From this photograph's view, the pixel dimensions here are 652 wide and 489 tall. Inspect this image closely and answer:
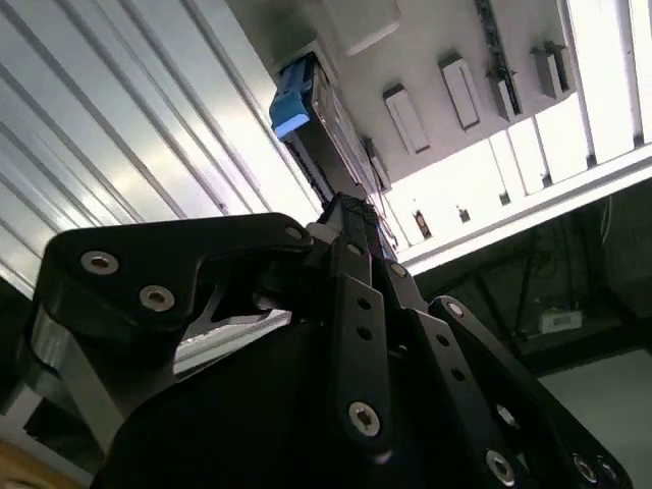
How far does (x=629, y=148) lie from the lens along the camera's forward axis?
0.355 meters

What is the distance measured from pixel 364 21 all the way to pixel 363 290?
0.422 feet

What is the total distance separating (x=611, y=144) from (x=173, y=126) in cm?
38.3

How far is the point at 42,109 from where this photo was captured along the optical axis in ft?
1.098

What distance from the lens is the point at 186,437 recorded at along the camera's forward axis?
57mm

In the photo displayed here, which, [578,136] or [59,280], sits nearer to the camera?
[59,280]

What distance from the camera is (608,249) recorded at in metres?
1.398

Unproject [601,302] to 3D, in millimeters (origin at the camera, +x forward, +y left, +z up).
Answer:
(1505, -1044, -224)

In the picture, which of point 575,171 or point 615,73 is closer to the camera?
point 615,73

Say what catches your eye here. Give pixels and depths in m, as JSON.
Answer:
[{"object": "disk", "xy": [306, 112], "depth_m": 0.175}]

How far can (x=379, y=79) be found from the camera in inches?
12.37

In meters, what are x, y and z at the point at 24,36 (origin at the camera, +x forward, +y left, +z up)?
(0.304, 0.228, 0.157)

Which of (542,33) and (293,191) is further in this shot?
(293,191)

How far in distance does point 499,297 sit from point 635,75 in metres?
1.232

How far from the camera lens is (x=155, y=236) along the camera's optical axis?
8.4cm

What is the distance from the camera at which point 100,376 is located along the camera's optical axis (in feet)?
0.212

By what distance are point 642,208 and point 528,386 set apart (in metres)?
1.584

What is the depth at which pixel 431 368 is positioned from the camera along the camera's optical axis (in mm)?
84
